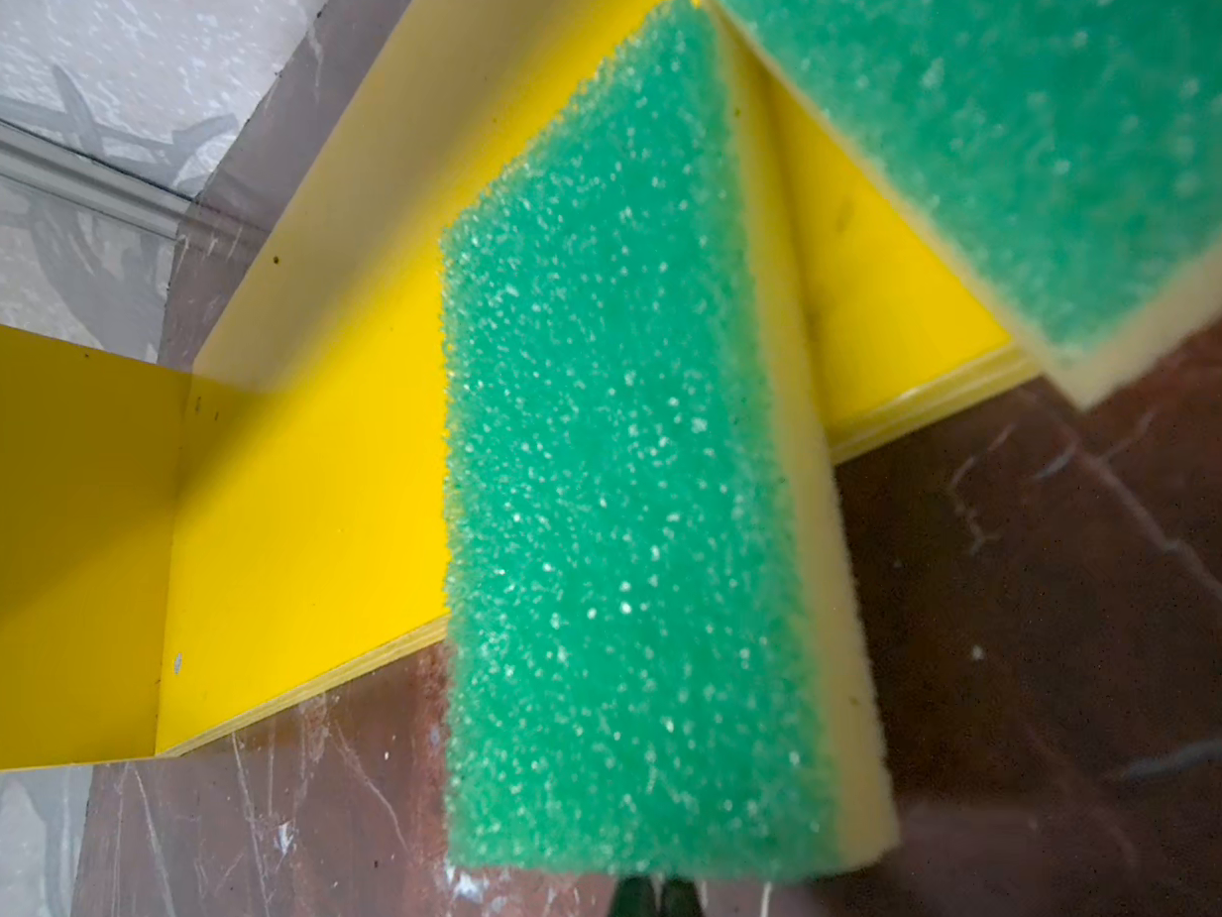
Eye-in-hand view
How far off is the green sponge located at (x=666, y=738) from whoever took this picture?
Roughly 83 millimeters from the viewpoint.
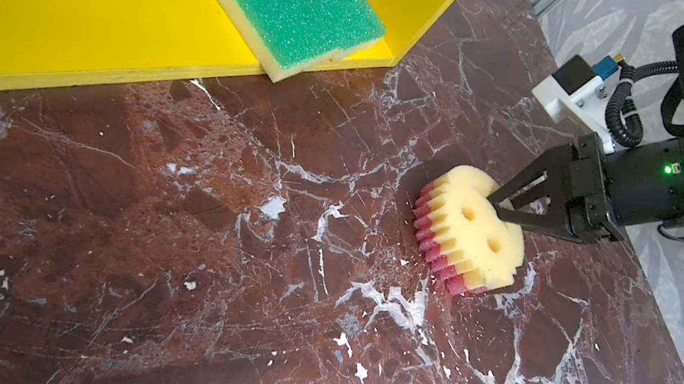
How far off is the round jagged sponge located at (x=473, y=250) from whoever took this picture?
Roughly 325 millimeters from the viewpoint.
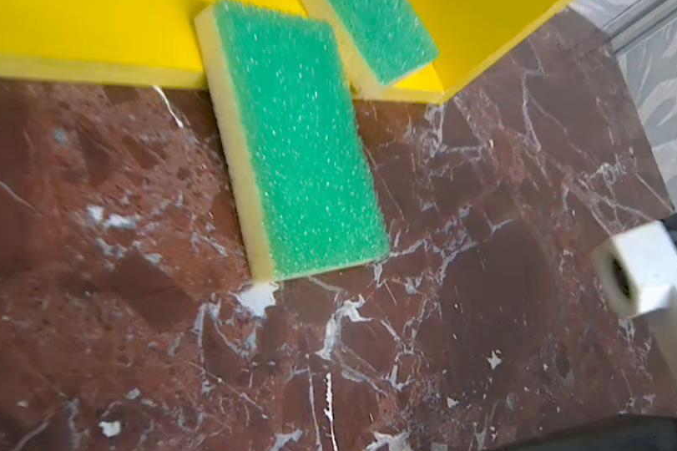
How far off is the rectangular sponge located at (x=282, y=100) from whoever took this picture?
Roughly 251 millimeters from the viewpoint.
